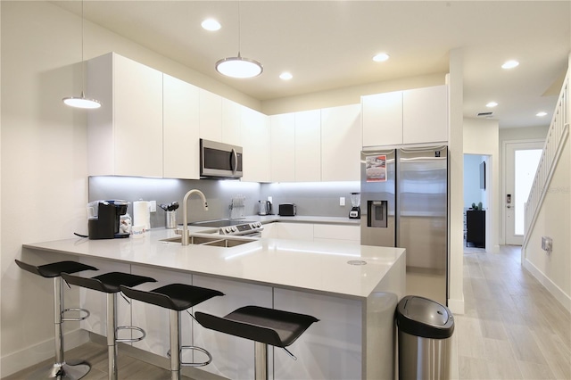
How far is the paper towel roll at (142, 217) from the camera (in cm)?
289.1
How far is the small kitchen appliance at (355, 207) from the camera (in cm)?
452.7
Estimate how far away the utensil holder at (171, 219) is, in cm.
338.9
